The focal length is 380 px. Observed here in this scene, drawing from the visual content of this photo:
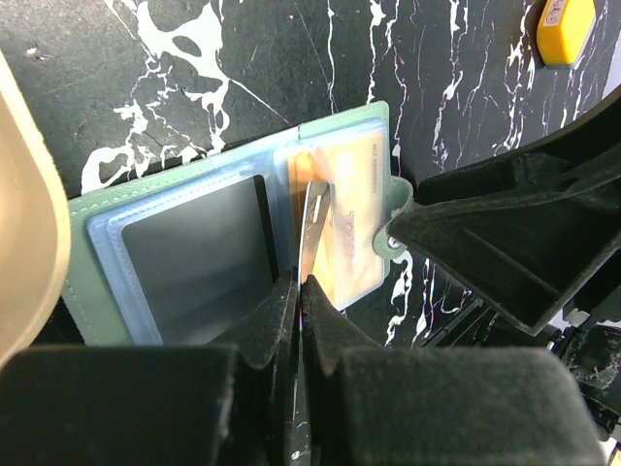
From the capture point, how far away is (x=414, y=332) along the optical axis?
29.9 cm

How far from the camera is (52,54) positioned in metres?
0.099

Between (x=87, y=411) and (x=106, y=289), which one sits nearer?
(x=87, y=411)

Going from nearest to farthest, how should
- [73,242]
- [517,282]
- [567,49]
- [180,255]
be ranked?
1. [73,242]
2. [180,255]
3. [517,282]
4. [567,49]

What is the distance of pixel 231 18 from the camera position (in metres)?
0.127

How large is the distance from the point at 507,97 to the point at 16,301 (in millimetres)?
312

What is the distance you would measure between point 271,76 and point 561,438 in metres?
0.141

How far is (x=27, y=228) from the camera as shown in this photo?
89mm

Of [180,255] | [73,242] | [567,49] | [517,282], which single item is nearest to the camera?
[73,242]

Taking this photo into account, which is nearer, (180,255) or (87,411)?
(87,411)

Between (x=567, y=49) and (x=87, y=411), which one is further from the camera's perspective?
(x=567, y=49)

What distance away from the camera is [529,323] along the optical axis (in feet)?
0.536

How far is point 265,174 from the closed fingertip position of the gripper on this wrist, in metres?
0.046

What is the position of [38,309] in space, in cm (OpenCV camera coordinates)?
(-5.3, 1.5, 7.6)

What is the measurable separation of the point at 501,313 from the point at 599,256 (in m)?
0.045

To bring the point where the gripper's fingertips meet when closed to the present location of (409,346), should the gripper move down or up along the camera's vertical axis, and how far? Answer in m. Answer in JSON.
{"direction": "down", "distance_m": 0.068}

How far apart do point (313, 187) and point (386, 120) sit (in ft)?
0.222

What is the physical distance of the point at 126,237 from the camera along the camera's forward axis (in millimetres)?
124

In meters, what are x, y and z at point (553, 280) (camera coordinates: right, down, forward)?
(0.106, 0.019, 0.160)

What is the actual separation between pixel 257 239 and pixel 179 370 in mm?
130

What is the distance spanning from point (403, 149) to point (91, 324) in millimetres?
172

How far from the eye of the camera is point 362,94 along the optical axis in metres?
0.179

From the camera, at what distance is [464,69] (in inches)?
9.01

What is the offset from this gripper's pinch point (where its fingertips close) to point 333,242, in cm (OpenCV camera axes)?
(1.6, -1.6, 3.3)

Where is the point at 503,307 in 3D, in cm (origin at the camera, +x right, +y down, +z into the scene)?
(9.0, 3.2, 16.9)

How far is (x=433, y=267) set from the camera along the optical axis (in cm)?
28.4

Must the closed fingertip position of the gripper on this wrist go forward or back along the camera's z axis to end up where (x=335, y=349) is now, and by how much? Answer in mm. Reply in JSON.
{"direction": "back", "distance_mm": 71}
